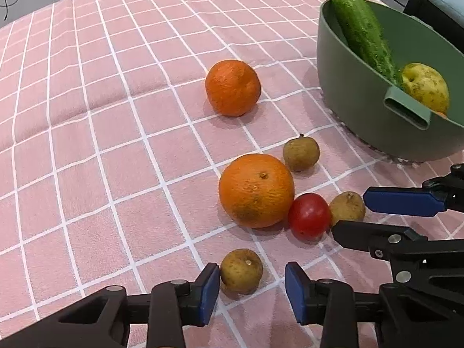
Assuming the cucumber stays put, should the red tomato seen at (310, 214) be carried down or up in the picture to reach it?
up
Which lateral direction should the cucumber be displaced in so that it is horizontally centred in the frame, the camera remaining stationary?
left
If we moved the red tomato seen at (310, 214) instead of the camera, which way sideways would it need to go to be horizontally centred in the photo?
left
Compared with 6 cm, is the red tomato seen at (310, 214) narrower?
yes
